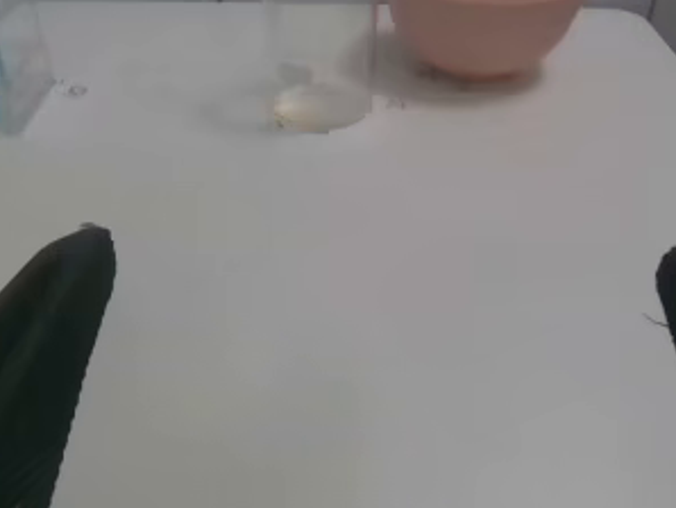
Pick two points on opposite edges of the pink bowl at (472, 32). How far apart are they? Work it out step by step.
Actual span ≈ 12.6 cm
Edge pixels: (391, 9), (577, 9)
Span in the image = 577 − 391 = 186 px
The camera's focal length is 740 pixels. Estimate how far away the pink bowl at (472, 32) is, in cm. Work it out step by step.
Depth = focal length × actual span / span in the image = 740 × 12.6 / 186 = 50.1 cm
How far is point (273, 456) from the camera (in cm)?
29.1
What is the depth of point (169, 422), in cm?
30.4
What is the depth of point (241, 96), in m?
0.531
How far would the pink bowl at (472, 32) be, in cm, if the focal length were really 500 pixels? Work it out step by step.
Depth = focal length × actual span / span in the image = 500 × 12.6 / 186 = 33.9 cm
